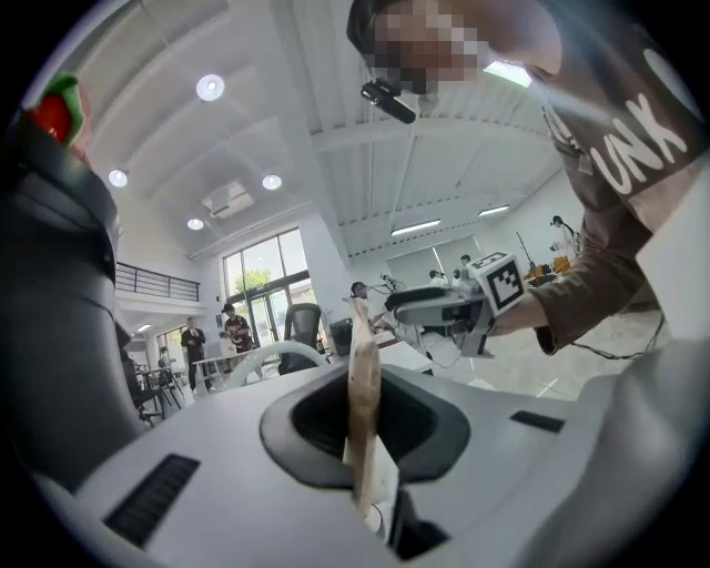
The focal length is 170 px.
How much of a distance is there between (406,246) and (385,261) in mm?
809

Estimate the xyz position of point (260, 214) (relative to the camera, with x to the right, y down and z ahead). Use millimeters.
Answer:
(-3275, -2344, 4963)

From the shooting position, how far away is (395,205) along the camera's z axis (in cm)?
293.5

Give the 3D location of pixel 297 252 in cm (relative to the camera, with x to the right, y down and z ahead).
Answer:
(-200.5, -106.8, 543.0)

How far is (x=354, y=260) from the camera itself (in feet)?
16.472

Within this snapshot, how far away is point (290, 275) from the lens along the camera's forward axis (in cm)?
531.1

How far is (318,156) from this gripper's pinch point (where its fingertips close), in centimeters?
195.9

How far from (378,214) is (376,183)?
3.014 ft

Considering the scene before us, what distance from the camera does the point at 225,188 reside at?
3788 millimetres

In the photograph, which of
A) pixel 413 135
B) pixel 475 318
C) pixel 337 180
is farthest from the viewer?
pixel 337 180

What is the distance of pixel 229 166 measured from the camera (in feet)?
10.885

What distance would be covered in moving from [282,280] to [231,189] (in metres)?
3.264

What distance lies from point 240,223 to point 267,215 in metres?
1.128

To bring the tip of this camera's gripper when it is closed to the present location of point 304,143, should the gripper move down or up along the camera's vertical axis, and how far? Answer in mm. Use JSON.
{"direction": "up", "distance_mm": 1301}

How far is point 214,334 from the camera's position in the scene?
4.845m

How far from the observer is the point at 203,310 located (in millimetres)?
4912

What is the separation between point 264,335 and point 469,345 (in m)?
6.138

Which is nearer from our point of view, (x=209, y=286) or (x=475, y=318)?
(x=475, y=318)

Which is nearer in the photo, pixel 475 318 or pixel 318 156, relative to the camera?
pixel 475 318

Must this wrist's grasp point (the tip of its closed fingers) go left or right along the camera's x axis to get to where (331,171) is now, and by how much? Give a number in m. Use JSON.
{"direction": "left", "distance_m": 0.340}

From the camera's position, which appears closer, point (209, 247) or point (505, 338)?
point (505, 338)

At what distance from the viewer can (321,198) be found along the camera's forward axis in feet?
6.544

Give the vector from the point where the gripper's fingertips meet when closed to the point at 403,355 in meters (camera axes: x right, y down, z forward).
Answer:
(0.322, 0.461, 1.013)

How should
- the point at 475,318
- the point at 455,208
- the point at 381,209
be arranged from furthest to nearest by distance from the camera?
the point at 455,208
the point at 381,209
the point at 475,318

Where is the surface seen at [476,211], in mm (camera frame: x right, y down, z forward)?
(3428, -2092, 4004)

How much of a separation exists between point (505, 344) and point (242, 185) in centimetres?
713.6

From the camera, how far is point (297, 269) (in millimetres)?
5321
